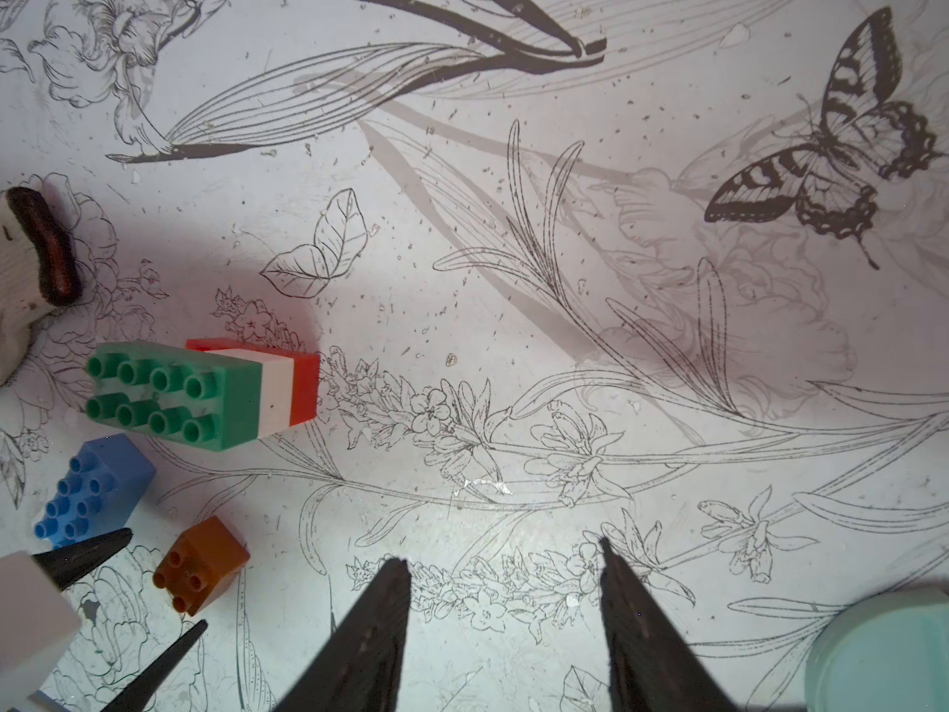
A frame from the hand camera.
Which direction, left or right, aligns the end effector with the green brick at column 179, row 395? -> The green brick at column 179, row 395? left.
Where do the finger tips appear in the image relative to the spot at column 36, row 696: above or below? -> The finger tips appear above the spot at column 36, row 696 in the image.
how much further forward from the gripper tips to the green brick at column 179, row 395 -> Still 0.071 metres.
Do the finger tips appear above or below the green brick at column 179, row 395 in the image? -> The finger tips appear below the green brick at column 179, row 395 in the image.
